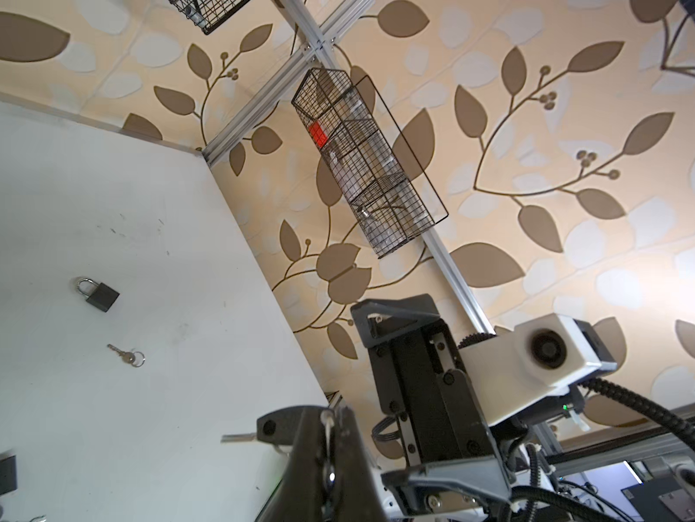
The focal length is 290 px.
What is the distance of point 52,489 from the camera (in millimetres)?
278

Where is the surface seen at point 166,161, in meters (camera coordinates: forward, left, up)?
(0.645, 0.420, 0.215)

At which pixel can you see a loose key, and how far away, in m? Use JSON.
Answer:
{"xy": [126, 355], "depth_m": 0.390}

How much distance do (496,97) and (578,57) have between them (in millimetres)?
142

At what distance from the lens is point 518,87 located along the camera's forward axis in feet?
1.988

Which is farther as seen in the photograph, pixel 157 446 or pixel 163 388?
pixel 163 388

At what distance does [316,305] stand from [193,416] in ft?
1.336

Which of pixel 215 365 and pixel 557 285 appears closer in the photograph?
pixel 215 365

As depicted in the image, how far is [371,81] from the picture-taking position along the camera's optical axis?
68.4 centimetres

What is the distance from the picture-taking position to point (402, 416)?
22.5 cm

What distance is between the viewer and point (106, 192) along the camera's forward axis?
0.482 metres

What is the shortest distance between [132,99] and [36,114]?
0.538 ft

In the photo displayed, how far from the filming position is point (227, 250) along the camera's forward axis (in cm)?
67.8

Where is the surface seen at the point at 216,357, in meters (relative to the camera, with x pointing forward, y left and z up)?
(0.514, 0.239, -0.164)

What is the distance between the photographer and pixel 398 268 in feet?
2.354

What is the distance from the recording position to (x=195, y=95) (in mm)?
641

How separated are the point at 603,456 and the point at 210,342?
781mm

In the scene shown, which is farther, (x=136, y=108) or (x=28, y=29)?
(x=136, y=108)
